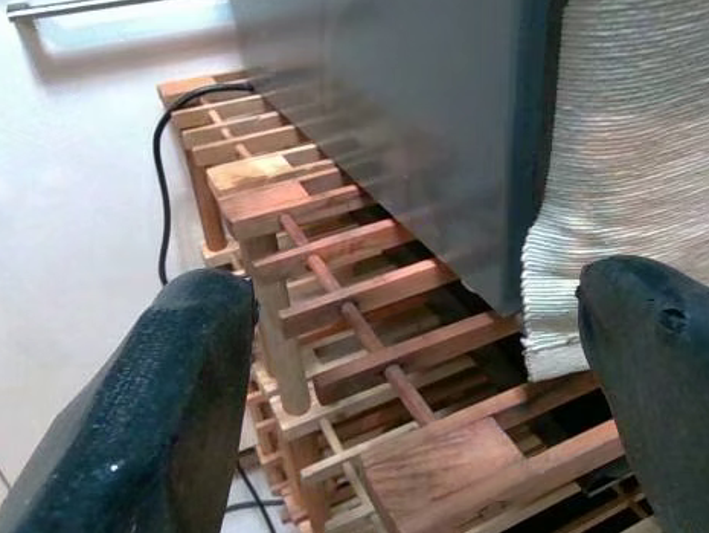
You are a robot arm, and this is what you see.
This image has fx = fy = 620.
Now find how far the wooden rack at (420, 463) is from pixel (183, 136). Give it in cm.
Roughly 36.1cm.
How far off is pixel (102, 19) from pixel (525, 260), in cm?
Roughly 47.4cm.
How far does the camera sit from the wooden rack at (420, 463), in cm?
Roughly 22.0cm.
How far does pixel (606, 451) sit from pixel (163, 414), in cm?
Roughly 20.7cm.
